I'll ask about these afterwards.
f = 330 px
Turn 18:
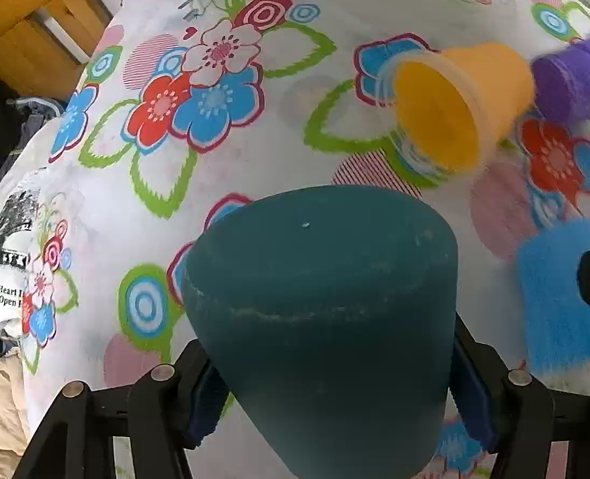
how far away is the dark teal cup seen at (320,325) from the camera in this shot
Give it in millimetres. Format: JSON {"answer_mm": 58}
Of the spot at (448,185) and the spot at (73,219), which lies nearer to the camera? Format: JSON {"answer": "spot at (448,185)"}
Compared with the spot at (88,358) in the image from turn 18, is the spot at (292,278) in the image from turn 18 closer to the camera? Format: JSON {"answer": true}
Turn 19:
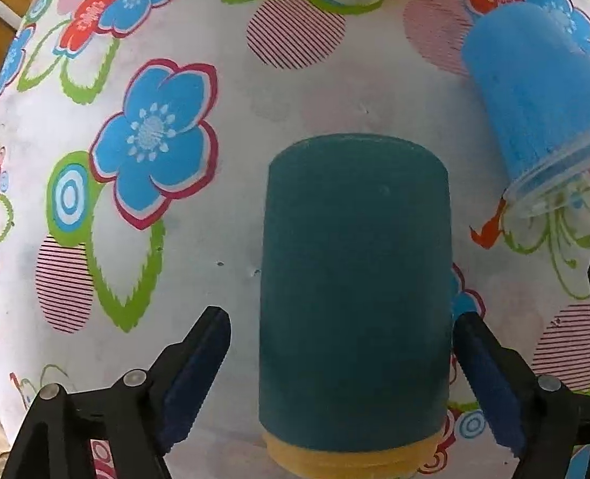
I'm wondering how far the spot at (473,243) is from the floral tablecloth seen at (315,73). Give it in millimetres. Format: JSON {"answer_mm": 112}
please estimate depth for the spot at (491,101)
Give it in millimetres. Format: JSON {"answer_mm": 109}
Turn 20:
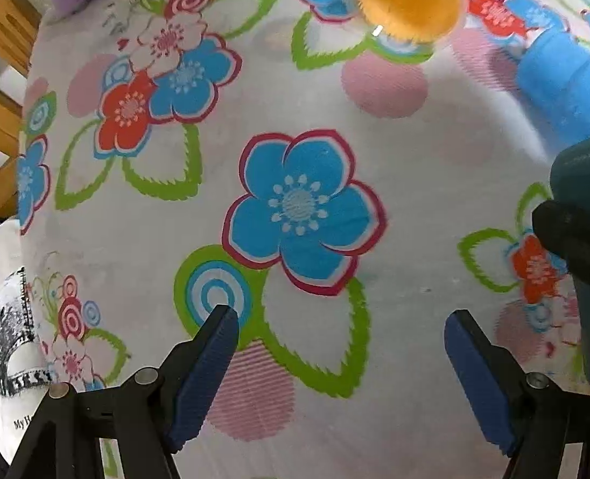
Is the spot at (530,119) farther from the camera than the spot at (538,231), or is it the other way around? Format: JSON {"answer": "spot at (530,119)"}
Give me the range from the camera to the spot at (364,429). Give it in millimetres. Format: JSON {"answer_mm": 151}
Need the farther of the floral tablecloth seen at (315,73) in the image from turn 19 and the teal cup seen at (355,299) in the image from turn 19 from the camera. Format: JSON {"answer": "floral tablecloth"}
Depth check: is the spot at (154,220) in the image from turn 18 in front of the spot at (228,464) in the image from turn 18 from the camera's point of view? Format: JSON {"answer": false}
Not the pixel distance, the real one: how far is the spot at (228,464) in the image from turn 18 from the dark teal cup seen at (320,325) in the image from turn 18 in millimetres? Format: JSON {"answer_mm": 177}
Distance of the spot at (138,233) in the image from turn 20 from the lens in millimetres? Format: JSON {"answer_mm": 187}
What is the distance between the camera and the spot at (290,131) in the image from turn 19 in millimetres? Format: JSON {"answer_mm": 148}
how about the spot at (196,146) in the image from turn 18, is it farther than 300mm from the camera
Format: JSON {"answer": false}
